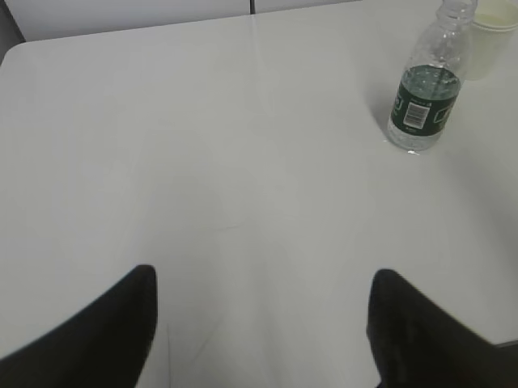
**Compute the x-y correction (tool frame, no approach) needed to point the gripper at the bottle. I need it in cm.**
right: 16.7, then up: 0.9

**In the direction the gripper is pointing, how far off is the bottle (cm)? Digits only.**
31.9

